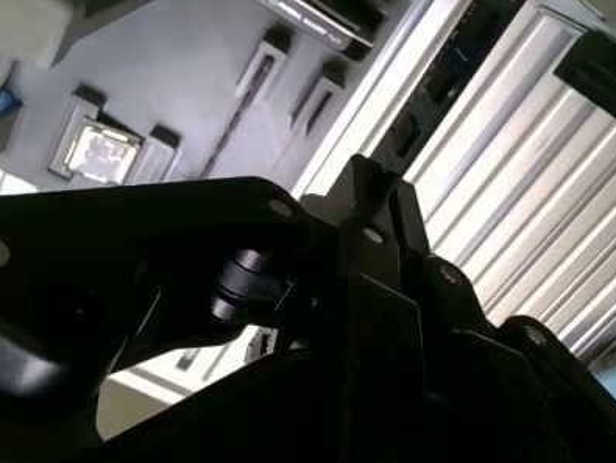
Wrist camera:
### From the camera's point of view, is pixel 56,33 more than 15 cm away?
Yes.

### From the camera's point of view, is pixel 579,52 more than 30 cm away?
No.

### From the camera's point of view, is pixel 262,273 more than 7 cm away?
Yes.

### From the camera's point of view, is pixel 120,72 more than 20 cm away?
Yes.

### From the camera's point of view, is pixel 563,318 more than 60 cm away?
No.

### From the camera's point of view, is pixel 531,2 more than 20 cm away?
Yes.

